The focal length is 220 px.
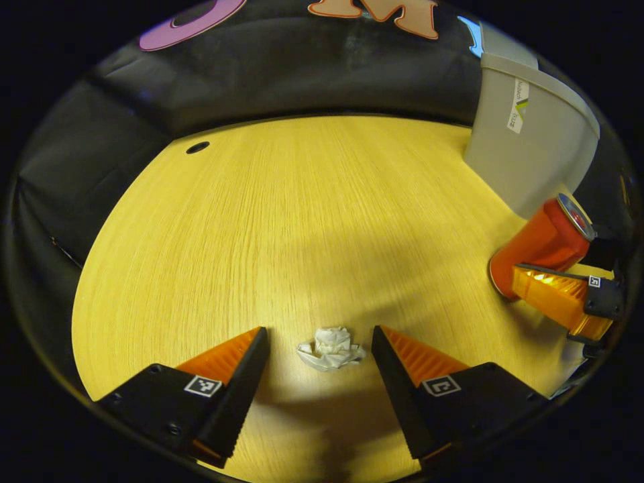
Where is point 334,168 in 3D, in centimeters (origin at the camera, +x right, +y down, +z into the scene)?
(1.6, -10.9, 26.5)

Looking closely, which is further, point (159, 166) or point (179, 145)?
point (179, 145)

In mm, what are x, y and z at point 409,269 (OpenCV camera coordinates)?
(74, 26, 169)

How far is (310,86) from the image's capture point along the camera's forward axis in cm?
33.3

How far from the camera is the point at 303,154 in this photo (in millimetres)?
292

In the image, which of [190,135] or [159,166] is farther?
[190,135]

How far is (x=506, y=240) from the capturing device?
0.18m

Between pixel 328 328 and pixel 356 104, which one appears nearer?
pixel 328 328

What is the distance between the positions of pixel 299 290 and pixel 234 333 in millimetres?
65

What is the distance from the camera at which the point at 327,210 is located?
0.704 feet

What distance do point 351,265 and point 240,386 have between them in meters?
0.13

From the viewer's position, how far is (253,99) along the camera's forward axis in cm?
34.4

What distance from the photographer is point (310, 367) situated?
0.12 metres

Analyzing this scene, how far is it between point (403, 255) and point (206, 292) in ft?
0.57

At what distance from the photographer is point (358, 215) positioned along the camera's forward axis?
208 mm

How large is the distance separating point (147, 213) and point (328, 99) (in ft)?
1.40

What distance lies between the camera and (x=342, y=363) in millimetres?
121

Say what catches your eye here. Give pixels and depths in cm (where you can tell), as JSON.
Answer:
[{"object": "wooden tabletop", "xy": [294, 222], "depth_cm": 20.6}, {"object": "grey garbage bin", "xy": [527, 145]}]
